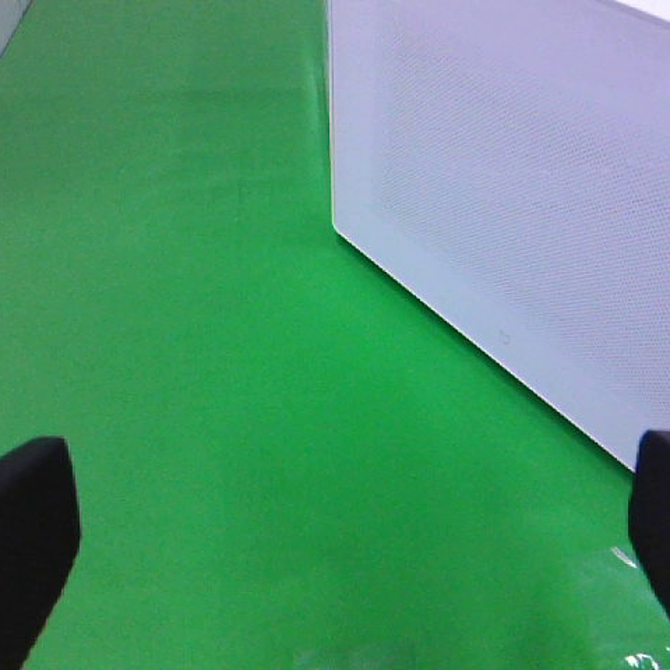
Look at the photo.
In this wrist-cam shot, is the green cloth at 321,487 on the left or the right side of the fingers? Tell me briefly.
The green cloth at 321,487 lies to the gripper's left.
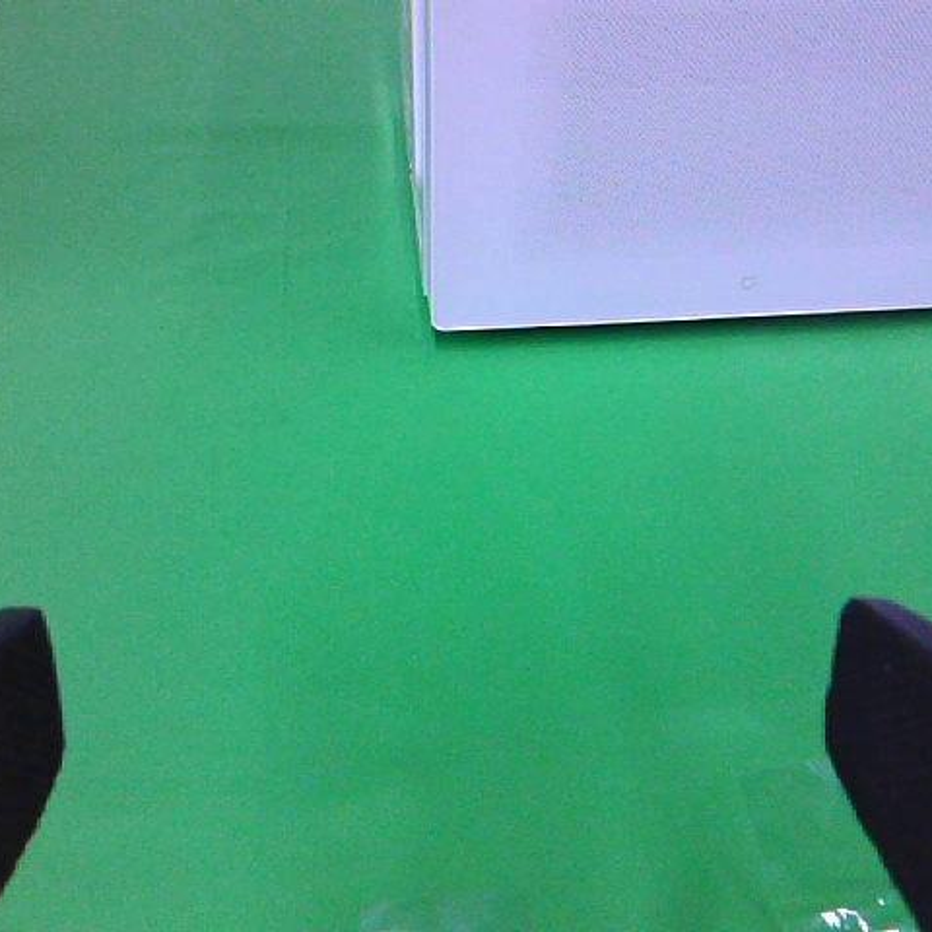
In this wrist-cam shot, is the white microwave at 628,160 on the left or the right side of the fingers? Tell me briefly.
The white microwave at 628,160 lies to the gripper's right.
